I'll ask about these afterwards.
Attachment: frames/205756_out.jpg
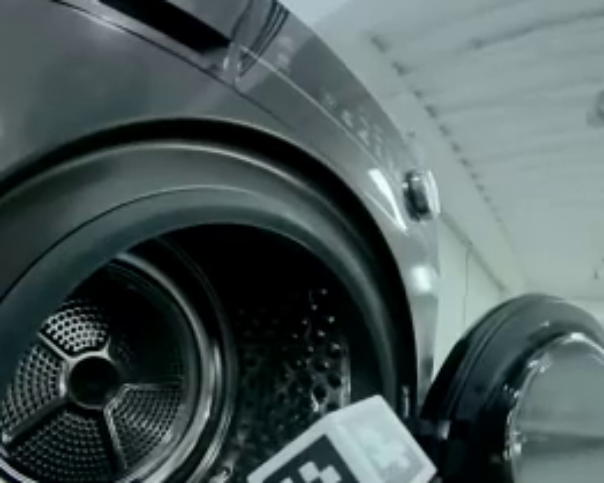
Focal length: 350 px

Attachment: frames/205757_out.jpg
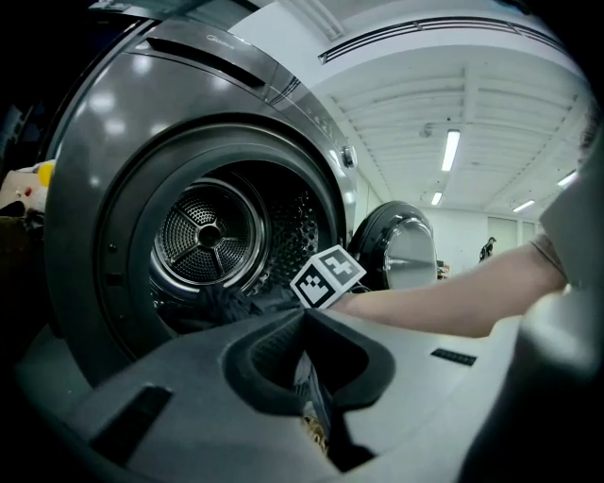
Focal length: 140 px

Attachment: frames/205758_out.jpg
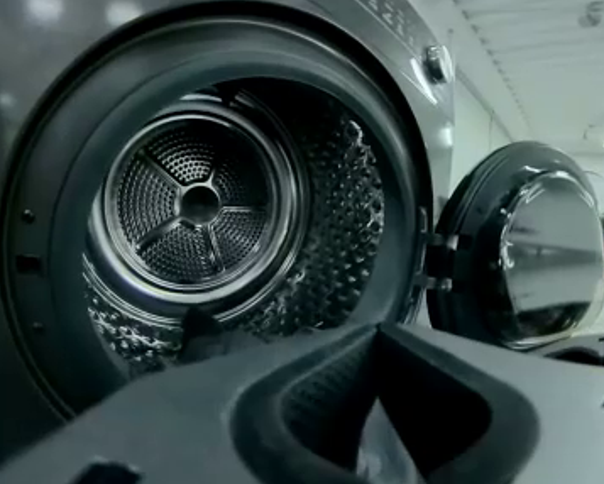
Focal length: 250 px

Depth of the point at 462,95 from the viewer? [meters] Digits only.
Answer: 2.21
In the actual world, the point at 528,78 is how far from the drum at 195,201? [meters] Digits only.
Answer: 3.93
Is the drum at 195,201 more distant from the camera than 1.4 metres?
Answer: No.
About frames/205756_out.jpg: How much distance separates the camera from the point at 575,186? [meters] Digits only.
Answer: 2.97
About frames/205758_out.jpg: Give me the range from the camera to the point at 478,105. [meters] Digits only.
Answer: 2.45
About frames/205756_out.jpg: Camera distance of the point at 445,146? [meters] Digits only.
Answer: 2.95
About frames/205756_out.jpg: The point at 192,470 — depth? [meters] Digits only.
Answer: 0.57
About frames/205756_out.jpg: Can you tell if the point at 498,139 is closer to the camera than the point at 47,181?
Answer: No.
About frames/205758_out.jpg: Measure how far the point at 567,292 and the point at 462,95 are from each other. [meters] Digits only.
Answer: 2.91
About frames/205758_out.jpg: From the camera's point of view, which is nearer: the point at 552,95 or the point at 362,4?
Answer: point at 362,4
